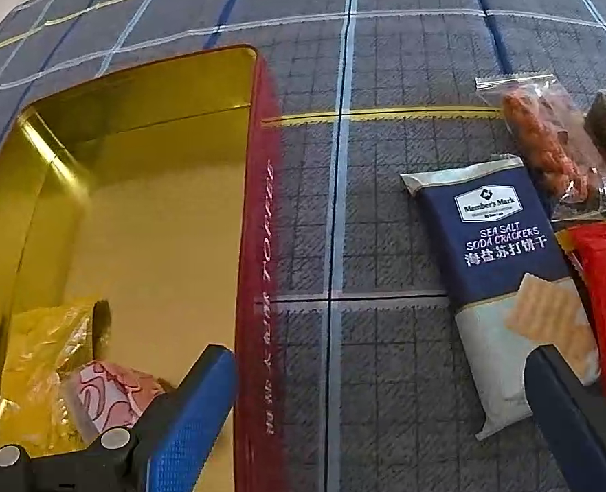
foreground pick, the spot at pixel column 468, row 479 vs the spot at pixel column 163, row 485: the spot at pixel column 163, row 485
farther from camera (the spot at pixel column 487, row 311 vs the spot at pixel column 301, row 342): the spot at pixel column 301, row 342
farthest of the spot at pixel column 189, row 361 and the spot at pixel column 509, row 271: the spot at pixel column 189, row 361
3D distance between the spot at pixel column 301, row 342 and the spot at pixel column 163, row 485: 11.3 centimeters
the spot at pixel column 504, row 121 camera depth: 20.8 centimeters
